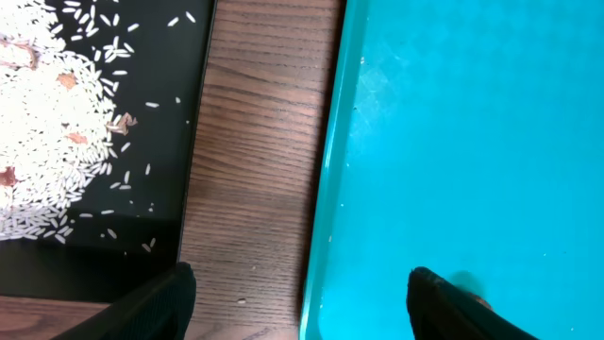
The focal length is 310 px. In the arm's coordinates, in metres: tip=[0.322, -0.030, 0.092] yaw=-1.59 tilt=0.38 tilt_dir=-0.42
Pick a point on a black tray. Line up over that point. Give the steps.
Black tray: at (82, 270)
Spot straight below the gripper: (277, 207)
Offset right in the picture ≈ -0.111 m
Offset up in the picture ≈ -0.032 m
Picture right, in the arm's axes = (cos(yaw), sin(yaw)) = (cos(-1.59), sin(-1.59)) = (-0.019, -1.000)
Picture up, in the arm's axes = (-sin(yaw), cos(yaw)) = (1.000, -0.019)
Move = offset right × picture right + offset up × picture up = -0.111 × (-0.019, -1.000) + (-0.032) × (1.000, -0.019) = (-0.030, 0.112) m
Goal = tip + move = (0.322, -0.030) + (-0.030, 0.112) = (0.292, 0.082) m
Length of the move = √((-0.030)² + 0.112²) = 0.116 m
Lined up to begin with (within 0.02 m)? 0.116 ≥ 0.02, so no
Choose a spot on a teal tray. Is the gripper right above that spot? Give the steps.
Teal tray: at (462, 184)
Spot straight below the gripper: (277, 207)
Offset right in the picture ≈ 0.125 m
Offset up in the picture ≈ 0.013 m
Picture right, in the arm's axes = (cos(yaw), sin(yaw)) = (cos(-1.59), sin(-1.59)) = (-0.019, -1.000)
Picture up, in the arm's axes = (-sin(yaw), cos(yaw)) = (1.000, -0.019)
Move = offset right × picture right + offset up × picture up = 0.125 × (-0.019, -1.000) + 0.013 × (1.000, -0.019) = (0.011, -0.125) m
Goal = tip + move = (0.322, -0.030) + (0.011, -0.125) = (0.333, -0.155) m
Length of the move = √(0.011² + (-0.125)²) = 0.125 m
Lined up (within 0.02 m)? 0.125 ≥ 0.02, so no
